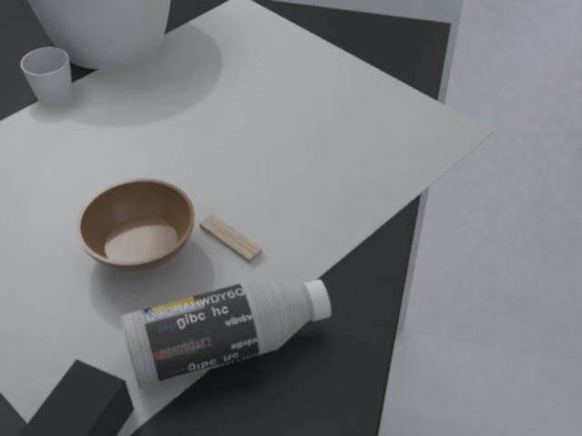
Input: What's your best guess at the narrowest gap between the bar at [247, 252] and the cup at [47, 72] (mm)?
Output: 236
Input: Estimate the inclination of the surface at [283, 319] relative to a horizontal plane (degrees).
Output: 56
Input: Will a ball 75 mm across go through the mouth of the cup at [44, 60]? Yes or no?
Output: No
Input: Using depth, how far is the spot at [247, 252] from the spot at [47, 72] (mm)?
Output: 333
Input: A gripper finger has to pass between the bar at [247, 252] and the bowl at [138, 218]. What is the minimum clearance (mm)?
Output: 17
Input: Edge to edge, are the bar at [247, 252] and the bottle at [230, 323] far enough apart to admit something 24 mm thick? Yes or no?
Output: Yes
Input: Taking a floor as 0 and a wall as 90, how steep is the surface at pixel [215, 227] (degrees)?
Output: 1
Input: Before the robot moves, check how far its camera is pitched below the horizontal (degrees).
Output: 47
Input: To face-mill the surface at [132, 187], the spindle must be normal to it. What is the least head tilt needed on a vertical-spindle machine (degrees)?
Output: 75
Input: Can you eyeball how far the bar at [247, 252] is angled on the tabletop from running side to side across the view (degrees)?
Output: 42
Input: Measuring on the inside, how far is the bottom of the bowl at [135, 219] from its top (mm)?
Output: 30
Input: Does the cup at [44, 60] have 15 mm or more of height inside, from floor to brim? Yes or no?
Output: Yes
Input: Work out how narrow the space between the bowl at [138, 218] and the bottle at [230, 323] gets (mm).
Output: 44
